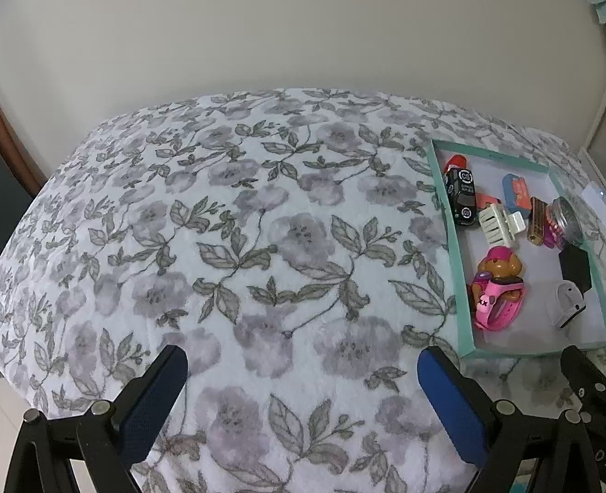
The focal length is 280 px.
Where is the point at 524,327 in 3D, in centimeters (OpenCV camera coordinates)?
(22.9, 7.8, 21.4)

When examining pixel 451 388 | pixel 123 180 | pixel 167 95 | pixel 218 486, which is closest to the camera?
pixel 451 388

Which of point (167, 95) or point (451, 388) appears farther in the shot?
point (167, 95)

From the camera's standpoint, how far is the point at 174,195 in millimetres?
367

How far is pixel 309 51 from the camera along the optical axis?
1.586 feet

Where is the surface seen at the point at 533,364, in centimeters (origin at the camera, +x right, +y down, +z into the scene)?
(23.2, 11.1, 19.2)

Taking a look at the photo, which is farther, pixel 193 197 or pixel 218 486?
pixel 193 197

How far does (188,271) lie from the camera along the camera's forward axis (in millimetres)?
289

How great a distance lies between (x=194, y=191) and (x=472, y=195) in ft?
1.152

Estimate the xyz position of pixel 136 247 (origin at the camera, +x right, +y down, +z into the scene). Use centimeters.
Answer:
(-21.4, -0.2, 31.8)

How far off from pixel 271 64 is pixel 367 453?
66.6 cm

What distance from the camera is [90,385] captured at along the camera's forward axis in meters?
0.213

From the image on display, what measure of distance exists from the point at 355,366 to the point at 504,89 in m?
0.625

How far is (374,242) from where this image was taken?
291 mm

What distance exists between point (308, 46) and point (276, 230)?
0.430m

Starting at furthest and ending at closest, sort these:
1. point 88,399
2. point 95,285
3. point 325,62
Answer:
1. point 325,62
2. point 95,285
3. point 88,399

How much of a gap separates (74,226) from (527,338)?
0.651 meters

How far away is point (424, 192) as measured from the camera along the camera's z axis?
0.330m

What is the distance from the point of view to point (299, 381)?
0.215m

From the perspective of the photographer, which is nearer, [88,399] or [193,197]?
[88,399]

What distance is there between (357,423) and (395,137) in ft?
1.280

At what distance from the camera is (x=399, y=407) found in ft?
0.636

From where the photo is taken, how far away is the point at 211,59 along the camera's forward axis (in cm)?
51.9
